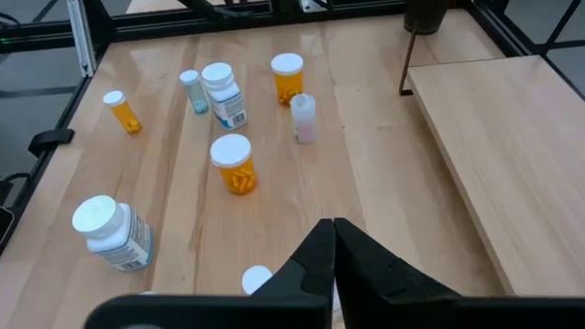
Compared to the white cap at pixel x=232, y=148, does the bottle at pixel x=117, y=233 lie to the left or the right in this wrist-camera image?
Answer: left
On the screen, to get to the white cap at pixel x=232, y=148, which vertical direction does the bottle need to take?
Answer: up
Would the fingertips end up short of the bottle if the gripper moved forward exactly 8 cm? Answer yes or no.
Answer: yes
